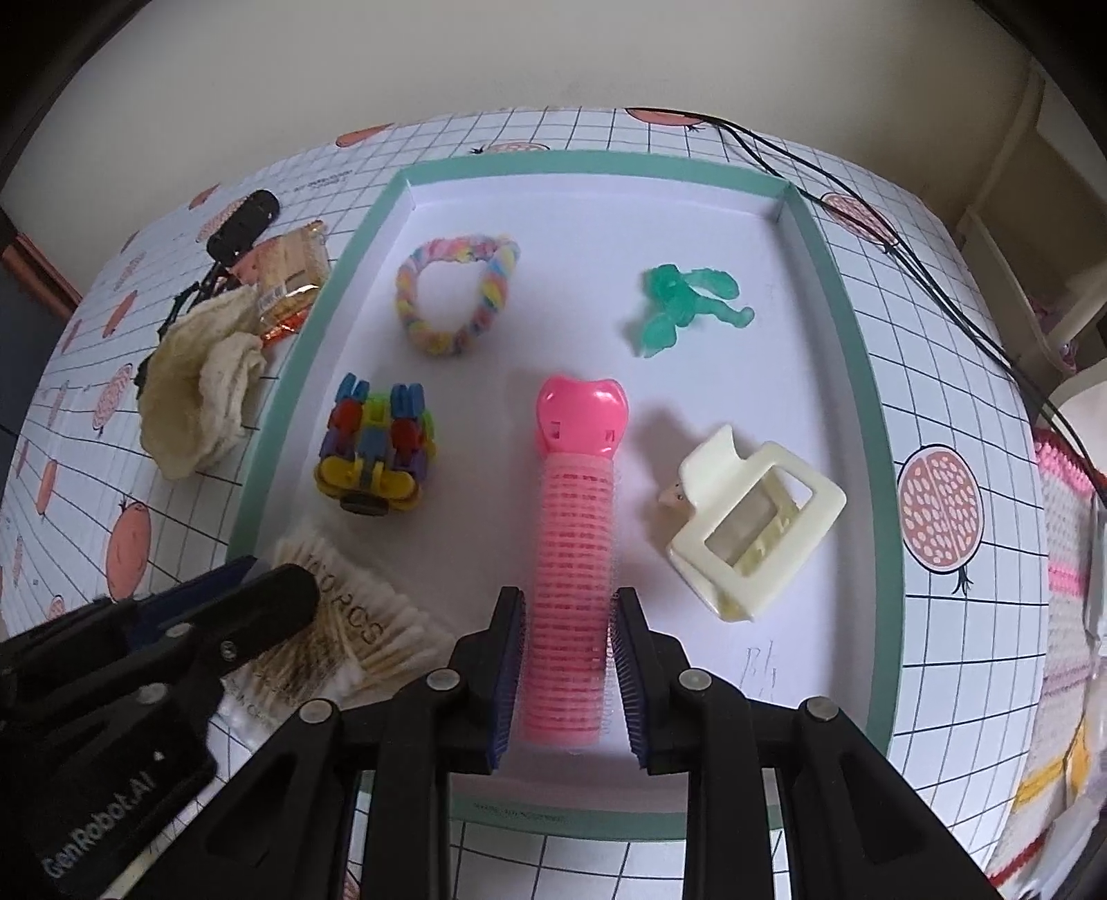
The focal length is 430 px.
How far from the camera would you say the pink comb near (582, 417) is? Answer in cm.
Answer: 12.2 centimeters
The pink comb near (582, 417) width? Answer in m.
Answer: 0.020 meters
